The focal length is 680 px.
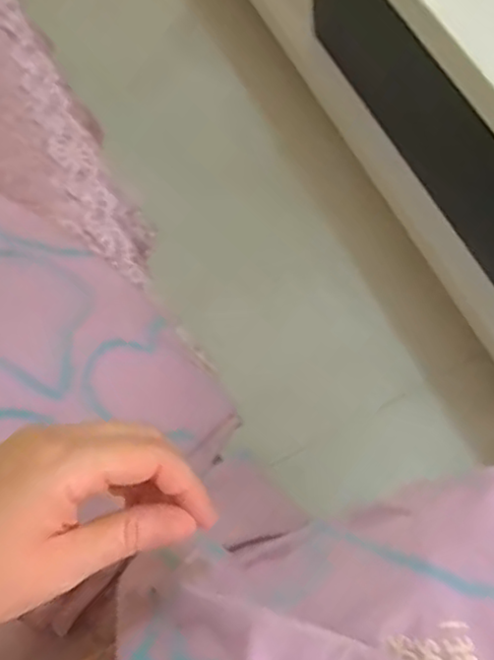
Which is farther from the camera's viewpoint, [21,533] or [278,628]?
[278,628]

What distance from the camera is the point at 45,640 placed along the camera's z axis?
0.447 metres

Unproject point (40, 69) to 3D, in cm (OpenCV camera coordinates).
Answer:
(-20.2, -25.7, 75.3)

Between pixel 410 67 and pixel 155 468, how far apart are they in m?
0.760

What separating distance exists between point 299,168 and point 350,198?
98 mm

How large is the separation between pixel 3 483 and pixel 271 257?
89.3 cm

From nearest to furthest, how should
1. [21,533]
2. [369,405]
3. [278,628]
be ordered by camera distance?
[21,533] → [278,628] → [369,405]

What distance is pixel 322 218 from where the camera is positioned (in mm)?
1134

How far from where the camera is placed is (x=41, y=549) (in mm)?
279

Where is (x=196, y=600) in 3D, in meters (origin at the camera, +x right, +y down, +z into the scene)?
(-0.024, 0.133, 0.325)

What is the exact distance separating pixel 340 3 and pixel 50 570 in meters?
0.895

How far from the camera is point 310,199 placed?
3.738 feet

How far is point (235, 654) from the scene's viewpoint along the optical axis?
0.305 metres

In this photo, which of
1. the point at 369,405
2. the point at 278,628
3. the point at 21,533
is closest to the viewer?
the point at 21,533

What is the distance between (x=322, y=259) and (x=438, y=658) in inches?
34.12

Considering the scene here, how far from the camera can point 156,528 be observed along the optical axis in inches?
11.87

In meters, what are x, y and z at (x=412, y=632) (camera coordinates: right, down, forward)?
(0.080, 0.146, 0.304)

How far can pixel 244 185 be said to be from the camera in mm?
1140

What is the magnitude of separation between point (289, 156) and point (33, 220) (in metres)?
0.624

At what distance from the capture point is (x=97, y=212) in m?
0.640

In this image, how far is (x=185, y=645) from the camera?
0.333 meters
